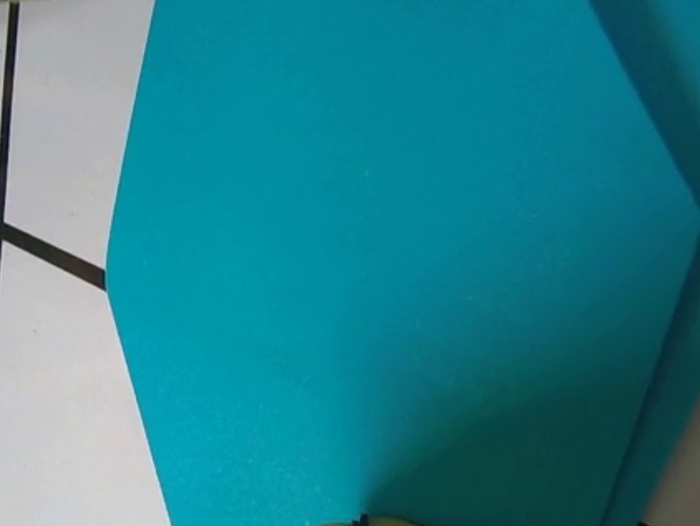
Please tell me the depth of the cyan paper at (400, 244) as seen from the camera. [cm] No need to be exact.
9 centimeters.
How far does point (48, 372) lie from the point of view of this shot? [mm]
138 millimeters.
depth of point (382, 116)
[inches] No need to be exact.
3 inches.
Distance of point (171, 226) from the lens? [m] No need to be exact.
0.11 meters.
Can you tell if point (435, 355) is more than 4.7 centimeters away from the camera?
Yes.
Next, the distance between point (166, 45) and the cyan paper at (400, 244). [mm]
55 millimeters.
